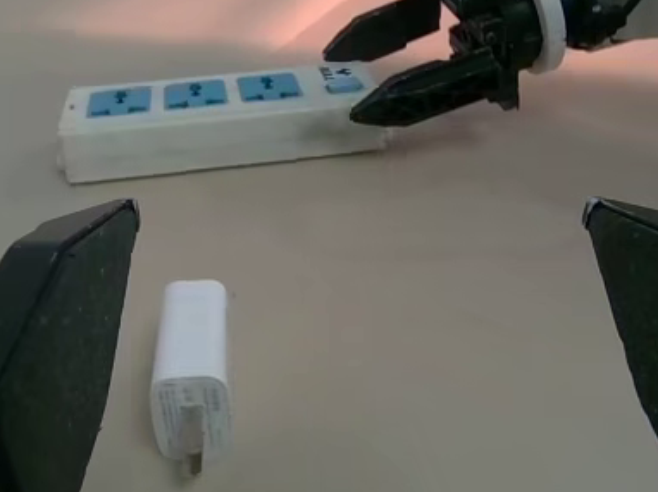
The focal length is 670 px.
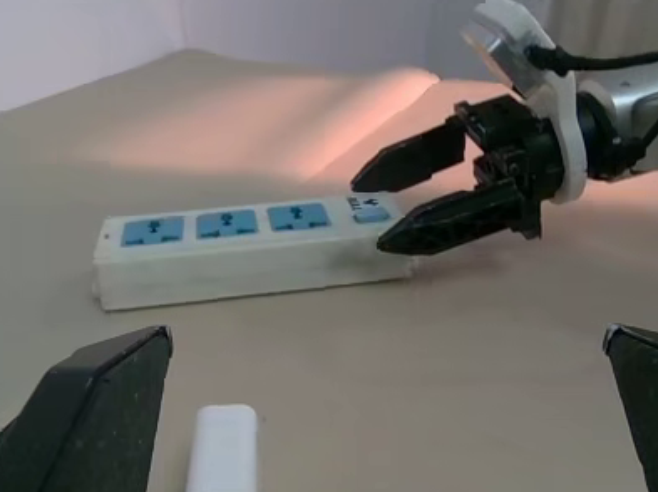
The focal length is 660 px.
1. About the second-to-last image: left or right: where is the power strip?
left
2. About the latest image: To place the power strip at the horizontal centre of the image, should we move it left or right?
right
